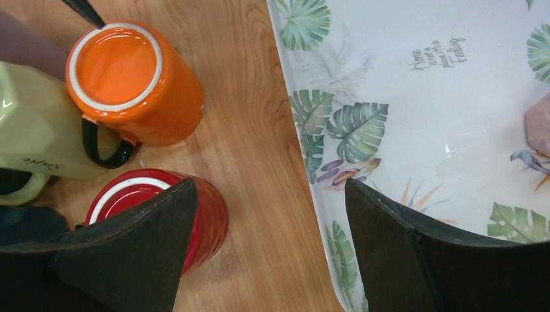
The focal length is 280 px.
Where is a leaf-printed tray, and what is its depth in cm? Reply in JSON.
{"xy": [417, 76], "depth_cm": 27.8}
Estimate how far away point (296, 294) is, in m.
0.255
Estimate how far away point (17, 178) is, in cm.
25.5
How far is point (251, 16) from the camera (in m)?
0.302
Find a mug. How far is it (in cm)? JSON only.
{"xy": [136, 91], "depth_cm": 20.1}
